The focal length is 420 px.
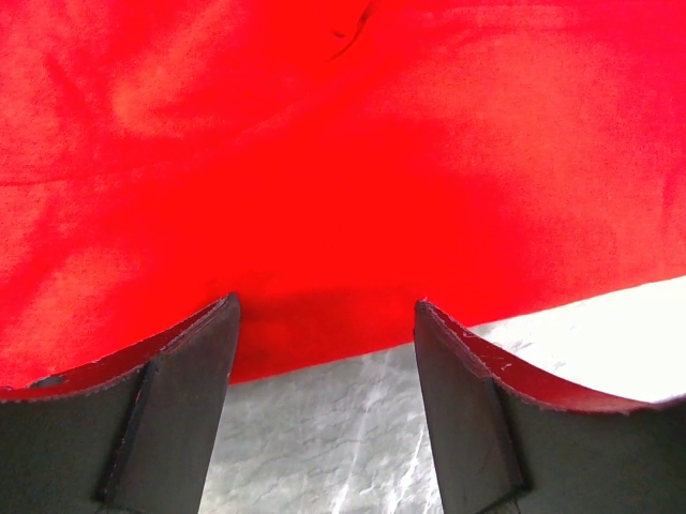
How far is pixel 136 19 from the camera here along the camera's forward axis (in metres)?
0.132

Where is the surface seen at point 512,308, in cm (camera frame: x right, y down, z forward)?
(8.0, 2.3, 19.5)

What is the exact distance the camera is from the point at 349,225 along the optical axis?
16.3 cm

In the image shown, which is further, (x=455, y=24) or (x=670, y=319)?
(x=670, y=319)

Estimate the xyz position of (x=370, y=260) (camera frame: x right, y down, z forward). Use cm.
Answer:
(1.2, 0.0, 16.8)

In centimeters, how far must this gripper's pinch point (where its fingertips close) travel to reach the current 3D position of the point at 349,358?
3.5

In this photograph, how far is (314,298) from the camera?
163 mm

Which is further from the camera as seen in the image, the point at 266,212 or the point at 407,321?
the point at 407,321

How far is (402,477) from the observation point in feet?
0.622

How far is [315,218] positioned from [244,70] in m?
0.057

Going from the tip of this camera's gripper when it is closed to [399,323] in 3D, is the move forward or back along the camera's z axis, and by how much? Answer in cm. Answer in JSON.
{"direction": "forward", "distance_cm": 2.7}

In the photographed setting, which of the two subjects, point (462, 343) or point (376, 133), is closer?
point (462, 343)

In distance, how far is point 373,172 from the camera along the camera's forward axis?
0.164 meters

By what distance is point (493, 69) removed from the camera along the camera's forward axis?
17.6 centimetres

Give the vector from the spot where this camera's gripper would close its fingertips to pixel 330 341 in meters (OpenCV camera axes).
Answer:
(0.002, 0.015, 0.019)

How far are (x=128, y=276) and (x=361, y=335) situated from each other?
0.090 metres

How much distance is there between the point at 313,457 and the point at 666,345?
210 millimetres

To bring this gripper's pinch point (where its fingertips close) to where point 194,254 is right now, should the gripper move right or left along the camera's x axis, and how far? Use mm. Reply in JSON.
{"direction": "left", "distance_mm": 45}

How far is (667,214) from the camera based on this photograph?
0.218m

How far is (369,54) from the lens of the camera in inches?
6.20

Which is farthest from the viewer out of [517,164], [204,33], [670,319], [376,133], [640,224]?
[670,319]

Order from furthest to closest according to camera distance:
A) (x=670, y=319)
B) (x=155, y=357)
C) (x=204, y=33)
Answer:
1. (x=670, y=319)
2. (x=204, y=33)
3. (x=155, y=357)

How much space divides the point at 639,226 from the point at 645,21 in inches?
3.87

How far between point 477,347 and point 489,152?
4.29 inches

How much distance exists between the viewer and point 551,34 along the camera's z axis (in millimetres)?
183

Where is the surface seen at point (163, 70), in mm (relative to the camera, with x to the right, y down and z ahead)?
(-58, -62, 136)
